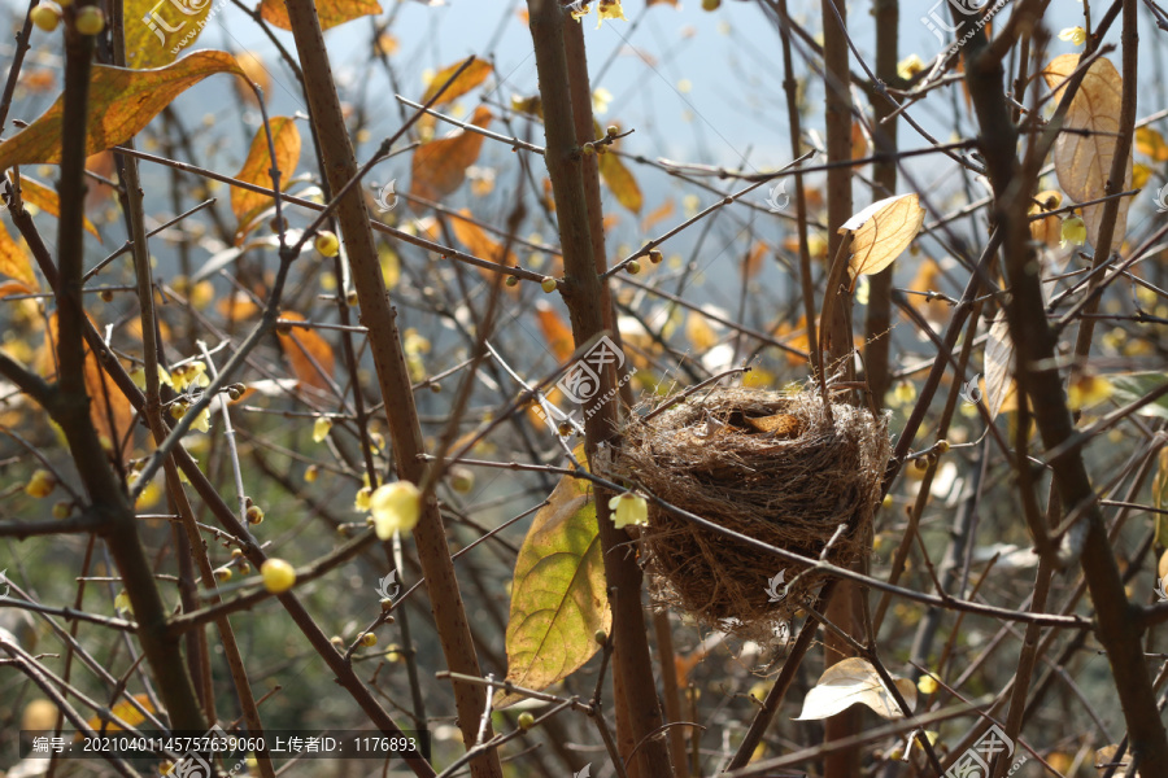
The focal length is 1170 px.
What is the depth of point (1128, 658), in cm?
34.2
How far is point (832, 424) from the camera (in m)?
0.51
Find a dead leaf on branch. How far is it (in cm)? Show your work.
Pixel: (557, 593)
Endpoints: (539, 689), (578, 481)
Size in pixels = √((578 - 539)² + (689 - 481)²) = 212 px
Actual size ≈ 8.5 cm
Distance = focal length × actual size / size in pixels = 1170 × 8.5 / 212 = 46.9 cm
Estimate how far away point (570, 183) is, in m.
0.43
